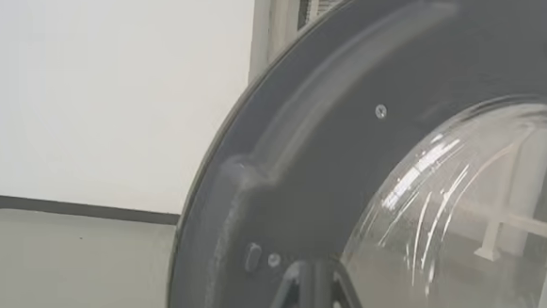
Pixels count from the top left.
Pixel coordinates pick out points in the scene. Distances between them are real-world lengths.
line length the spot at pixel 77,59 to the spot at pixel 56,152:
0.3 m
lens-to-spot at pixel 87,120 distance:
1.7 m
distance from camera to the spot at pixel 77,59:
1.6 m
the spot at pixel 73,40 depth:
1.6 m
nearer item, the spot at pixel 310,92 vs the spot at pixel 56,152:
the spot at pixel 310,92
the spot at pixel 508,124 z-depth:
0.3 m
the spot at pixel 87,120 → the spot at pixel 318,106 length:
1.6 m
